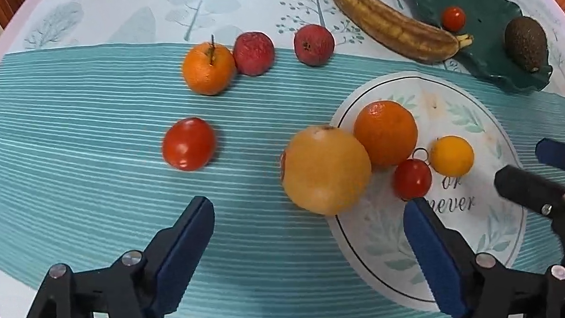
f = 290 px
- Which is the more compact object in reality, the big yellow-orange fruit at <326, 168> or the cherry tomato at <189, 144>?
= cherry tomato
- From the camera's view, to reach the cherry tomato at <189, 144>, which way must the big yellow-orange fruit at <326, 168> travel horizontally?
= left
